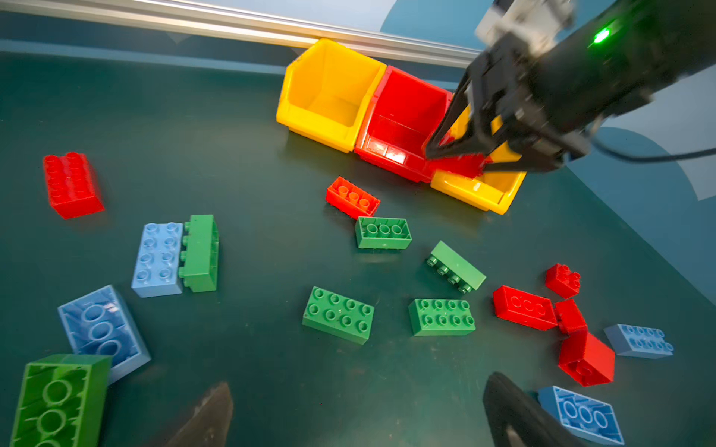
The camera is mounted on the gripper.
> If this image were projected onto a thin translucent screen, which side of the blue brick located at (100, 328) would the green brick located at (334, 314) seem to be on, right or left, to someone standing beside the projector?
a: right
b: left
a
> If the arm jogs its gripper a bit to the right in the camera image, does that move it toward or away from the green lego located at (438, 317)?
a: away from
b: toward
b
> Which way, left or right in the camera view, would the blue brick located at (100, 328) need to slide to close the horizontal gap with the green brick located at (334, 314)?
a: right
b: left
a
